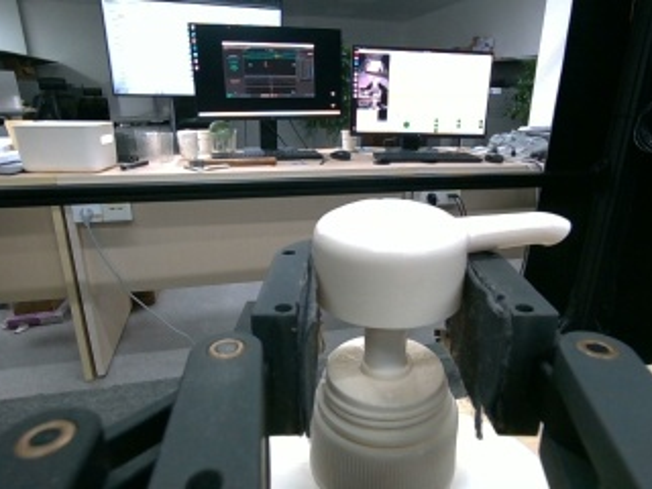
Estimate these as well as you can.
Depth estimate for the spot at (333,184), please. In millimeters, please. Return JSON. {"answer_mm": 1080}
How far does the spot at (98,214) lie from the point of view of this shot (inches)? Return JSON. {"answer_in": 55.6}
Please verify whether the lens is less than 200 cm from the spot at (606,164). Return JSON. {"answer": true}
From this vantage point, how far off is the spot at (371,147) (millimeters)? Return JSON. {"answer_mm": 1857}
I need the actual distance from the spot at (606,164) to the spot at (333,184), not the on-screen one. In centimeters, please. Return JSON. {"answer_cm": 82.8}
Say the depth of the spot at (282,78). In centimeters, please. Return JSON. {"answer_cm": 173.8}
